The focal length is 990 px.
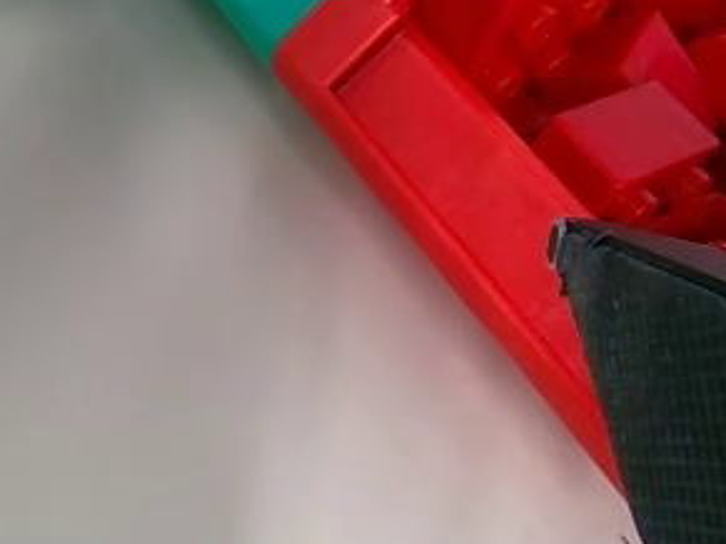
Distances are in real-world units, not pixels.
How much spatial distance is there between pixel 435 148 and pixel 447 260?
21 mm

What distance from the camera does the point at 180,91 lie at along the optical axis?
22.2cm

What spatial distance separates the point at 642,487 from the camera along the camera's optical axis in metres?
0.10

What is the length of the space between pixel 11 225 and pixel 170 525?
0.217 feet

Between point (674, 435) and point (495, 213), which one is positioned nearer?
point (674, 435)

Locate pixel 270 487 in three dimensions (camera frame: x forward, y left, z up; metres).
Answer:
(0.178, 0.017, -0.038)

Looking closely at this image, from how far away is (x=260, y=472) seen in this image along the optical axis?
0.588ft

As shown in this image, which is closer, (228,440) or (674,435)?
(674,435)

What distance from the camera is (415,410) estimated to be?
197 mm

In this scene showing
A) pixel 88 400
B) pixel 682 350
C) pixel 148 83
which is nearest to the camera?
pixel 682 350

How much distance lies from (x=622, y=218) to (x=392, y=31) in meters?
0.06

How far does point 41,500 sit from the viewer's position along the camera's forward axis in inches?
6.36

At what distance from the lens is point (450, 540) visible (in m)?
0.18

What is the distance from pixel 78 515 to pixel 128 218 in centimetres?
6.3

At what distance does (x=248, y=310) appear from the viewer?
0.20m

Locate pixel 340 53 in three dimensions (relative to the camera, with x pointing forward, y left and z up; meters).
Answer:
(0.194, 0.004, 0.043)

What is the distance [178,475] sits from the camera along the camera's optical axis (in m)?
0.17

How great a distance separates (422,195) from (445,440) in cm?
4.6

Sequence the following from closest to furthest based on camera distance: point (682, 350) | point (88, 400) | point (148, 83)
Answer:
point (682, 350)
point (88, 400)
point (148, 83)

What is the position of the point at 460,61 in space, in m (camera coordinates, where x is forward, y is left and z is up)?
(0.194, -0.018, 0.041)

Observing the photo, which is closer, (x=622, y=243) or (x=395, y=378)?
(x=622, y=243)

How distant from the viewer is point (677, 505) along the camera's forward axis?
89 millimetres
